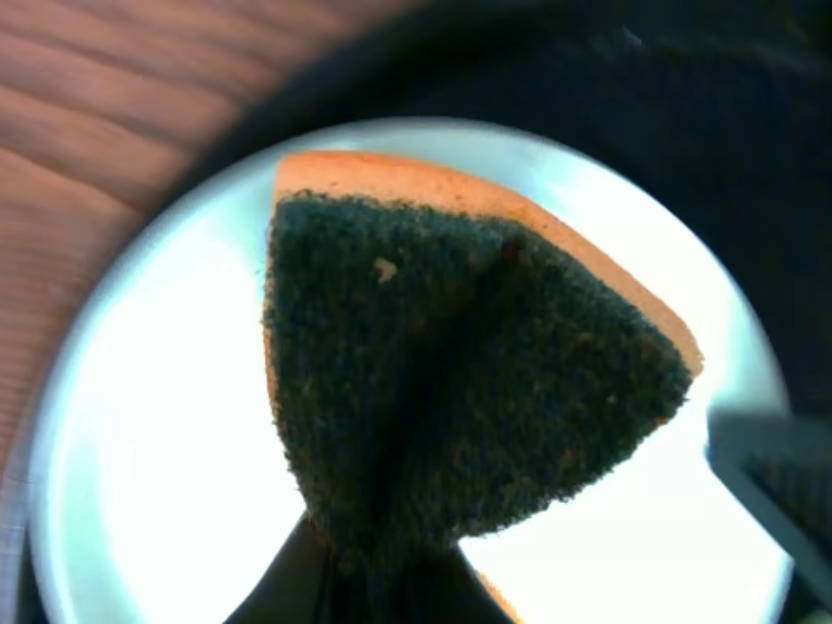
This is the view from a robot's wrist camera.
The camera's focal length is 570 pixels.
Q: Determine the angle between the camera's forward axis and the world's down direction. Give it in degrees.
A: ~9°
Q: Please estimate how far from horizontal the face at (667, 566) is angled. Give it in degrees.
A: ~5°
